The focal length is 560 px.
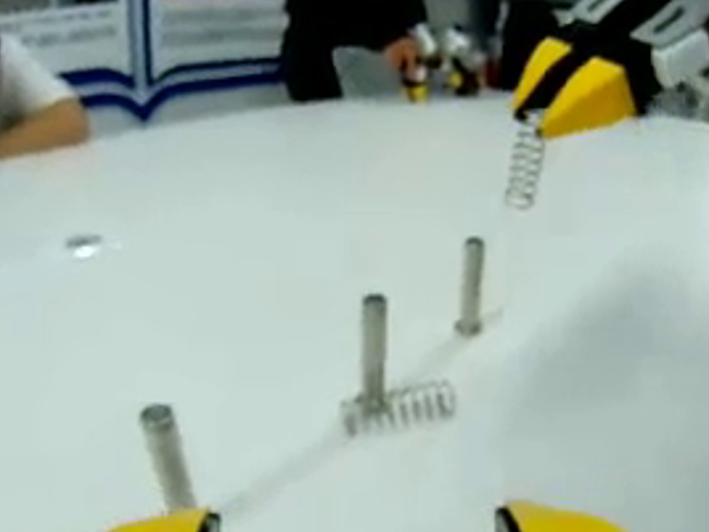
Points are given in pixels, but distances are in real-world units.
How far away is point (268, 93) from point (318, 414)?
2.589 metres

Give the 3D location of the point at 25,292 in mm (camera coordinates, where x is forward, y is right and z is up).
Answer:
(373, -249, -22)

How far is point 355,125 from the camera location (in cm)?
103.5

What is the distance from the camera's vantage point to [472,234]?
1.605 ft

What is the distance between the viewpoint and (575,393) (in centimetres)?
27.2

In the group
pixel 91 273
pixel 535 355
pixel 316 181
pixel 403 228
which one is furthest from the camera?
pixel 316 181

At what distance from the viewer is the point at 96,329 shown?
33.1 cm

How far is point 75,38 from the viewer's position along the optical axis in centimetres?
186.9

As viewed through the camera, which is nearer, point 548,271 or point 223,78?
point 548,271

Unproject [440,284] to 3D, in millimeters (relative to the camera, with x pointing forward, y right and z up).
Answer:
(396, 61, -13)

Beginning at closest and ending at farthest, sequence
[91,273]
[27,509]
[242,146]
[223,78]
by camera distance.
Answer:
1. [27,509]
2. [91,273]
3. [242,146]
4. [223,78]

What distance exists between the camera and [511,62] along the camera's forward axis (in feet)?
7.641

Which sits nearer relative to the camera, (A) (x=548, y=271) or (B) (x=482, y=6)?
(A) (x=548, y=271)

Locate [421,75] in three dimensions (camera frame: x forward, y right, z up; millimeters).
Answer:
(1397, 177, 495)

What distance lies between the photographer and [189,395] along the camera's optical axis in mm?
272

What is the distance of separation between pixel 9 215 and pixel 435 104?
106.0 centimetres

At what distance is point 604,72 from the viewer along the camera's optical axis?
228mm

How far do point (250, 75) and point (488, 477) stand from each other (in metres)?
2.582

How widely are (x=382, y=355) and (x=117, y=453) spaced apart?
0.130 meters

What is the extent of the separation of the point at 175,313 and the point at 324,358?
112mm

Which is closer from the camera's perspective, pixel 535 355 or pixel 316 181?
pixel 535 355

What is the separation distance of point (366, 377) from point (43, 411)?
167 millimetres

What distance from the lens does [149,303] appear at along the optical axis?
1.196ft
